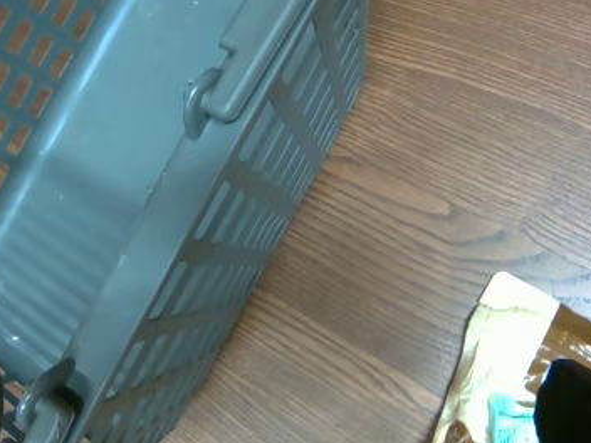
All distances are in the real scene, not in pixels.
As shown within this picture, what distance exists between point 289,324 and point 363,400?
0.07 m

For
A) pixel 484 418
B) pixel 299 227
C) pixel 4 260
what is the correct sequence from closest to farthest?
pixel 484 418, pixel 299 227, pixel 4 260

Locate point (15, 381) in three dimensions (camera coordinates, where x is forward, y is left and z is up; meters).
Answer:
(0.421, 0.222, -0.127)

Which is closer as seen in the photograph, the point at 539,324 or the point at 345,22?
the point at 345,22

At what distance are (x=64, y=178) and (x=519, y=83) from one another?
367 millimetres

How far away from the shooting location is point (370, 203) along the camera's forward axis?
411 millimetres

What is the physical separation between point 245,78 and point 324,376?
30.1 centimetres

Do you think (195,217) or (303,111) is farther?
(303,111)

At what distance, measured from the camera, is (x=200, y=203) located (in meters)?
0.15

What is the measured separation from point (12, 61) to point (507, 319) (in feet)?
1.30

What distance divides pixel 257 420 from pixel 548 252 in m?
0.24

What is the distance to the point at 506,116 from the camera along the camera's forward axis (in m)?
0.40

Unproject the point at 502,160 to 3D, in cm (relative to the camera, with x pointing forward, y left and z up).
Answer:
(39.6, -14.6, 4.4)

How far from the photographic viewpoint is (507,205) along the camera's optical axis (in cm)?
39.2

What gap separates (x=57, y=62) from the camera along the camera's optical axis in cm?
42.9

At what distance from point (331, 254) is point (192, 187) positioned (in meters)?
0.27

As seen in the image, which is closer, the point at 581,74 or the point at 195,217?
the point at 195,217

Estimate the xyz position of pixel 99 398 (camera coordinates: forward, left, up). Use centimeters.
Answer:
(15.6, 5.7, -5.1)

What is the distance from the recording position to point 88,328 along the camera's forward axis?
15.3cm

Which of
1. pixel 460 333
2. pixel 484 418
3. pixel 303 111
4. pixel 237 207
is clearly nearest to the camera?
pixel 237 207

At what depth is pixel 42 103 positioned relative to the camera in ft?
1.43

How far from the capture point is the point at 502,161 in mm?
396

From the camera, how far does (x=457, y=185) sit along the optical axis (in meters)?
0.40
